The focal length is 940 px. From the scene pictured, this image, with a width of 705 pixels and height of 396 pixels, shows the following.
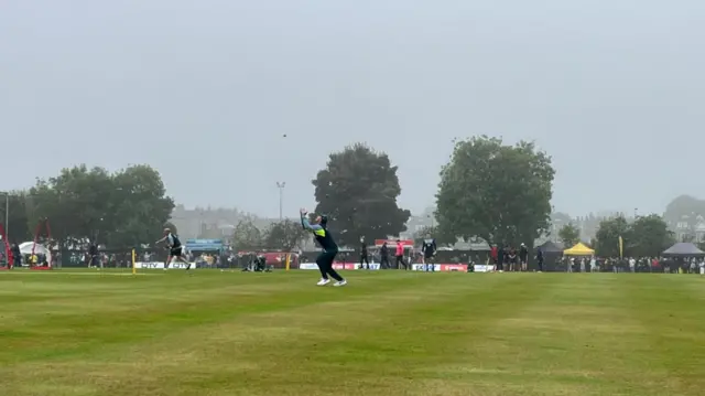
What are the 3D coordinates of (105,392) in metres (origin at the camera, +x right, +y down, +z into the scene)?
(-2.27, 1.78, 8.66)

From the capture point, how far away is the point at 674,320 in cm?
1772

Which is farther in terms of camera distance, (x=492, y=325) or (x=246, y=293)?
(x=246, y=293)

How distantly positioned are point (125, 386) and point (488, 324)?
8309 mm

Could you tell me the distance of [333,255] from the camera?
29.4 m

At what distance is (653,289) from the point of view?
31375 millimetres

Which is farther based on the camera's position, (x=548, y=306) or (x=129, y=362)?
(x=548, y=306)

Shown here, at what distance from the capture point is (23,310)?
17.7 metres

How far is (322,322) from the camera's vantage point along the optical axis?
15.9m

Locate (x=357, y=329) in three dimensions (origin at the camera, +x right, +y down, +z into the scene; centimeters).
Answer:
(8, 206, 1486)

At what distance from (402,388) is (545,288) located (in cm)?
2266

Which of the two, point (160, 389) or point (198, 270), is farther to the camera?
point (198, 270)

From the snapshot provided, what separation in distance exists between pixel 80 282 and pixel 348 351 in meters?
21.5

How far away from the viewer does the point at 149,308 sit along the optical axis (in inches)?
736

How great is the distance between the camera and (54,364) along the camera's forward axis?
10352 mm

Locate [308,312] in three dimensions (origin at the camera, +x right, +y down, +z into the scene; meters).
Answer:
(-0.83, 2.19, 18.03)

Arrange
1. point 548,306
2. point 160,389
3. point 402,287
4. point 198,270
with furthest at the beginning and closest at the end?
point 198,270 → point 402,287 → point 548,306 → point 160,389

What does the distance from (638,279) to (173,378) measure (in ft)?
119

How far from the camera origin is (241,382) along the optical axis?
30.6 ft

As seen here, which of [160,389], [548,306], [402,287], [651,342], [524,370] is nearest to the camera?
[160,389]

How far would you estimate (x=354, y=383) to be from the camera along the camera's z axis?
9344 mm

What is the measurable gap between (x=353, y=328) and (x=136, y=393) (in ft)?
22.0

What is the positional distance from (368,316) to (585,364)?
22.8ft
